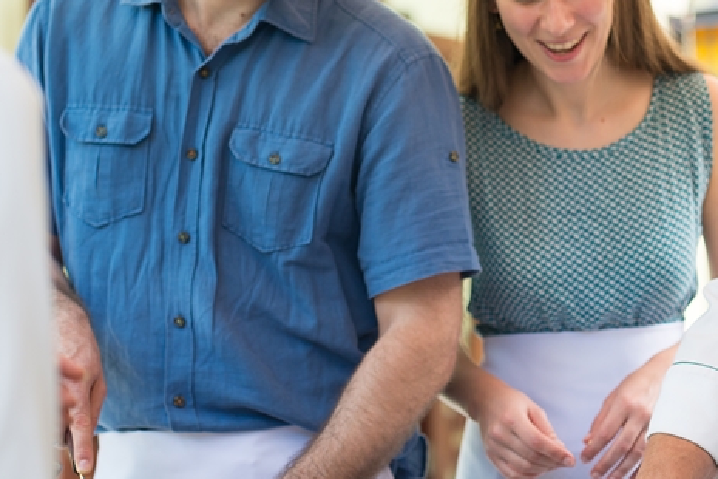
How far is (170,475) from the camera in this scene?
6.93 feet

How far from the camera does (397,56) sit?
214cm

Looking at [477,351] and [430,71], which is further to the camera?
[477,351]

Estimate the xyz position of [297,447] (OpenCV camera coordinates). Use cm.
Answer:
(-9, 30, 209)

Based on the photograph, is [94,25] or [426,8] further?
[426,8]

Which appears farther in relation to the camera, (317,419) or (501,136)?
(501,136)

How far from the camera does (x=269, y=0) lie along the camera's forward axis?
2.15 metres

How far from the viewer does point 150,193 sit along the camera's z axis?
2129 millimetres

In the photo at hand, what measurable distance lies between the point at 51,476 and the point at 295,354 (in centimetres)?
116

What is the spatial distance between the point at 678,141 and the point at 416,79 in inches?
23.7

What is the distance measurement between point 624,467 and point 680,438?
355mm

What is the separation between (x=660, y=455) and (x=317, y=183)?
61 cm

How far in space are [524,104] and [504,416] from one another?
1.89 ft

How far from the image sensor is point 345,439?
6.54 feet

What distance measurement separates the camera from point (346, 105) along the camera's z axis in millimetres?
2104

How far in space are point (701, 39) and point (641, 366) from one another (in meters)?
3.91

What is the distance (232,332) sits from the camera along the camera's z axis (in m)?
2.05

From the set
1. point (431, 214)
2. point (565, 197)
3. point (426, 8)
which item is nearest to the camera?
point (431, 214)

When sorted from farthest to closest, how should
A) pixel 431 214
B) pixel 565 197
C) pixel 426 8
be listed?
pixel 426 8, pixel 565 197, pixel 431 214

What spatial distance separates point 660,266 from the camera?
8.13ft

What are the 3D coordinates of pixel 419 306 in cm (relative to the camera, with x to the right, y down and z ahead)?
(9, 10, 208)

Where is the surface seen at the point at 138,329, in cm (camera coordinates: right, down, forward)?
(-32, 13, 210)

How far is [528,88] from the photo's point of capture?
102 inches
